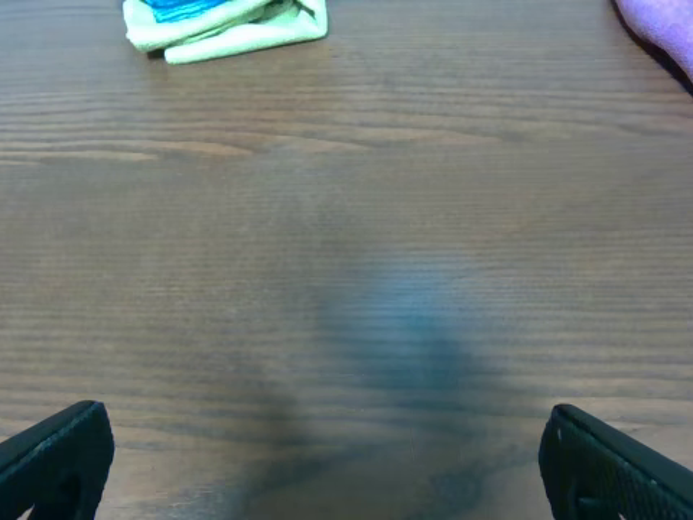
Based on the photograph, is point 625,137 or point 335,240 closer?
point 335,240

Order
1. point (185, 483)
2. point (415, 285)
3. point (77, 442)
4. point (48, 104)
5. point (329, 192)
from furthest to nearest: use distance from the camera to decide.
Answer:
point (48, 104)
point (329, 192)
point (415, 285)
point (185, 483)
point (77, 442)

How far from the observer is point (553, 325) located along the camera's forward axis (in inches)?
9.15

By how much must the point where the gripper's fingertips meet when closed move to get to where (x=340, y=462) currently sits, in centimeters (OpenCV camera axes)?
(0.3, 5.0, 9.8)

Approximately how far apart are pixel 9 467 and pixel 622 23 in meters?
0.486

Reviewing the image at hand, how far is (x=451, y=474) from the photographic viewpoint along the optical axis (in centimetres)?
19.2

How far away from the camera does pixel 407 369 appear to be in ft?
0.714

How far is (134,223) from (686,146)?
0.346 meters

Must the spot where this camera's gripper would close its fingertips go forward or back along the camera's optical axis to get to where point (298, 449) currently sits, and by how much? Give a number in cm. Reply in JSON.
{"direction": "forward", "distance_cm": 10.1}

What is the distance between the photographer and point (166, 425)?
200 mm

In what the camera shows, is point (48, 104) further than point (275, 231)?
Yes

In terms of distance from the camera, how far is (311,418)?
204 millimetres

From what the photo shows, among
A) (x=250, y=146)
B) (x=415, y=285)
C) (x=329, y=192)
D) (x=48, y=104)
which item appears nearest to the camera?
(x=415, y=285)

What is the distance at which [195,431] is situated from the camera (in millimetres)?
199

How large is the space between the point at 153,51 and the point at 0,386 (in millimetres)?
280

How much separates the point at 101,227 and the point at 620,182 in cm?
30.8

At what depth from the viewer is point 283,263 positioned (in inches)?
9.87

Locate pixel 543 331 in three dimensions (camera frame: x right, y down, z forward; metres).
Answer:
(0.094, 0.034, 0.230)

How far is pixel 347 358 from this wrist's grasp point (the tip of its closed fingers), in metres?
0.126

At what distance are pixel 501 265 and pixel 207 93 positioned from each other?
9.37 inches

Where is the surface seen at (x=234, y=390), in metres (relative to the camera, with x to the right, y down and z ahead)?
(-0.051, 0.059, 0.210)

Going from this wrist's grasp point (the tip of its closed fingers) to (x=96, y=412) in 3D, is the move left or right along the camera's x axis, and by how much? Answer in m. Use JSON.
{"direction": "left", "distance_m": 0.044}

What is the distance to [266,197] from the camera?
27.9cm

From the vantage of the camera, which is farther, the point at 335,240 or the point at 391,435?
the point at 335,240

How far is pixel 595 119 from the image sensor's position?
12.74 inches

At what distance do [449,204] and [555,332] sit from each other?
0.300 feet

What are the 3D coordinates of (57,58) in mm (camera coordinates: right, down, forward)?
(-234, -163, 364)
